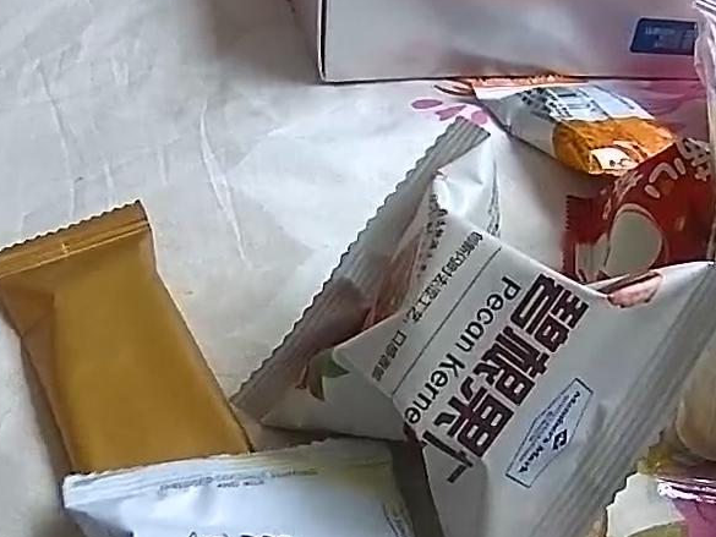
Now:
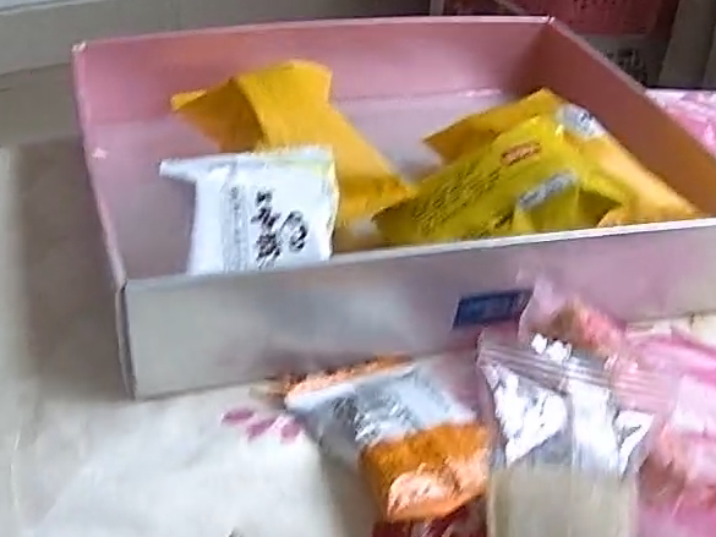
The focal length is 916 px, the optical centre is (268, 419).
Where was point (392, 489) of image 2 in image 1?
[591, 154]
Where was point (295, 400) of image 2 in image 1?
[483, 93]
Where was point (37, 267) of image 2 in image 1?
out of view
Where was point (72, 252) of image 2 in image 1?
out of view
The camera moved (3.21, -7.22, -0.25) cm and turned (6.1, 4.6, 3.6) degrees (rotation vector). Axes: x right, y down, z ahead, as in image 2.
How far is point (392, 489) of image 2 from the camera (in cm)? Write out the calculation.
Same point in image 1: (591, 154)
Lens distortion: too large to triangulate
Depth by eye ≈ 25.2 cm
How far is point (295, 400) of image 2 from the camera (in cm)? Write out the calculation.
Same point in image 1: (483, 93)
Lens distortion: too large to triangulate
Depth by eye ≈ 29.0 cm
